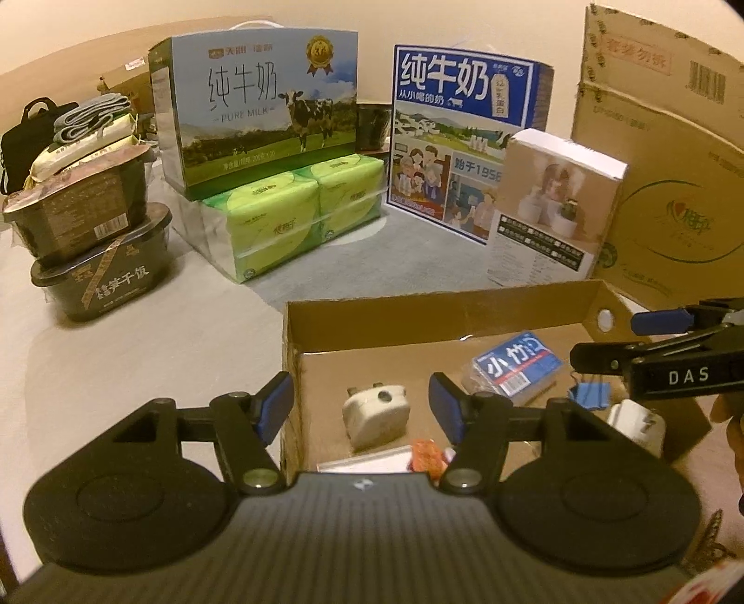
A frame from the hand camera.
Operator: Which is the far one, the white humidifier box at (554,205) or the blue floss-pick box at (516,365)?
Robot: The white humidifier box.
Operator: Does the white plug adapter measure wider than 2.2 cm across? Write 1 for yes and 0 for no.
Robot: 1
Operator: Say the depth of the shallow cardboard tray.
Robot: I'd estimate 29.6 cm.
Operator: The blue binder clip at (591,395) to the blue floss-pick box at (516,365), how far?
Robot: 8.6 cm or so.
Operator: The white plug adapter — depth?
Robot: Maybe 21.0 cm.
